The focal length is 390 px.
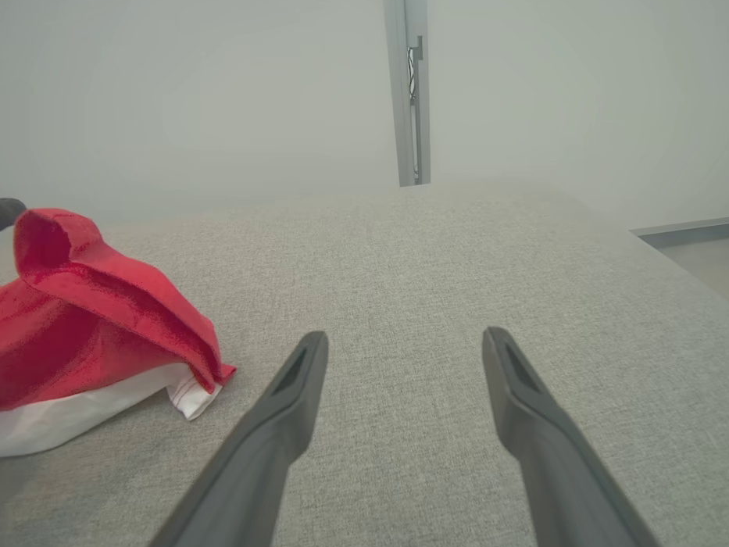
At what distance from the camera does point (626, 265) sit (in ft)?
0.945

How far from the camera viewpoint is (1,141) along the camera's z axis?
0.704 meters

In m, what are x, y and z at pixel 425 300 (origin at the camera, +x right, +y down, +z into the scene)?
(0.042, 0.019, 0.267)

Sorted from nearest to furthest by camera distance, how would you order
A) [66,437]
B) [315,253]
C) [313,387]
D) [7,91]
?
[313,387] → [66,437] → [315,253] → [7,91]

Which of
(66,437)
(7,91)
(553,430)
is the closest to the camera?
(553,430)

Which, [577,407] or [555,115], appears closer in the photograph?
[577,407]

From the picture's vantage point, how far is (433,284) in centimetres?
28.3

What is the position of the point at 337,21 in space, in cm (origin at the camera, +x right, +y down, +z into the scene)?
(-4.2, -40.3, 65.4)

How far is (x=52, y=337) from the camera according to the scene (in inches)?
7.80

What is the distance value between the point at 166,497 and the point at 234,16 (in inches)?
27.27

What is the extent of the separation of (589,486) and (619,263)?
29.2 cm

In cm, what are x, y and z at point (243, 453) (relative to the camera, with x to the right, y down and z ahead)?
(-2.2, 3.3, 6.9)

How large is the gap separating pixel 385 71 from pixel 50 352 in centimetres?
65.8

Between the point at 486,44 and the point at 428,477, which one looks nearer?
the point at 428,477

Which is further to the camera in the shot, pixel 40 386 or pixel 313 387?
pixel 40 386

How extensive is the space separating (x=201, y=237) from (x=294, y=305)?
6.70 inches

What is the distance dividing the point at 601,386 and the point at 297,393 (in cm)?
18.5

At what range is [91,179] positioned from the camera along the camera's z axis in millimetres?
748

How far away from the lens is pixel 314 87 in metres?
0.699

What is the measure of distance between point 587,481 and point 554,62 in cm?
83.4

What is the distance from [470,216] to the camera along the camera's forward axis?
1.258 ft

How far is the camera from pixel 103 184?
755 millimetres

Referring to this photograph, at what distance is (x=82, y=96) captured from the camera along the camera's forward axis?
2.231 feet
